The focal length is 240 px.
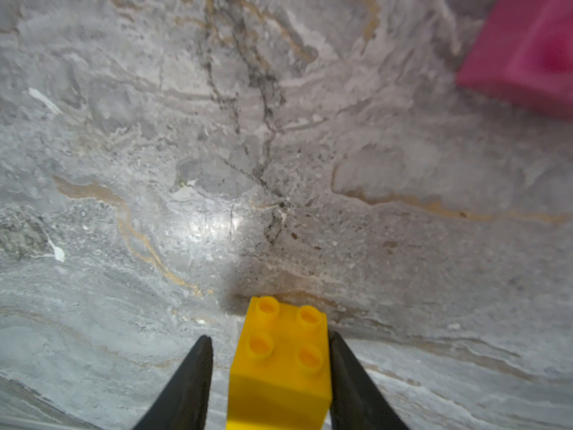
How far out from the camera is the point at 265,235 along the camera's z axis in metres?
0.089

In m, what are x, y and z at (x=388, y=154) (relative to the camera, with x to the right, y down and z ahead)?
(0.030, -0.017, 0.075)

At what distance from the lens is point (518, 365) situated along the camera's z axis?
100 mm

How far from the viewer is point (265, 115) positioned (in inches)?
2.88

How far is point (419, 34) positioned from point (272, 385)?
0.318 ft

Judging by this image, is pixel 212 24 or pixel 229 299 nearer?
pixel 212 24

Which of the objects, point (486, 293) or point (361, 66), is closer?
point (361, 66)

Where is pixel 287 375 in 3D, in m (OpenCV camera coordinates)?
(0.000, 0.045, 0.072)

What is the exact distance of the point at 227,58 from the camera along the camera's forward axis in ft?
0.223

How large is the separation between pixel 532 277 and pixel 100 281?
171mm

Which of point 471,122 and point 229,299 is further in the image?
point 229,299

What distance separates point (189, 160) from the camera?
81mm

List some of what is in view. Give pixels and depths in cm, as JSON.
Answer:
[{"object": "loose yellow brick", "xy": [280, 372], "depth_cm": 7.2}]

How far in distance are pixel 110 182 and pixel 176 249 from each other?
35 mm

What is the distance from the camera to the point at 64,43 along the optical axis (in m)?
0.070

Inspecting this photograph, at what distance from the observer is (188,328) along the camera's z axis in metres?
0.114

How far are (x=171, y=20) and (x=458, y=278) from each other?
12.0cm

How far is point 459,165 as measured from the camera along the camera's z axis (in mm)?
74
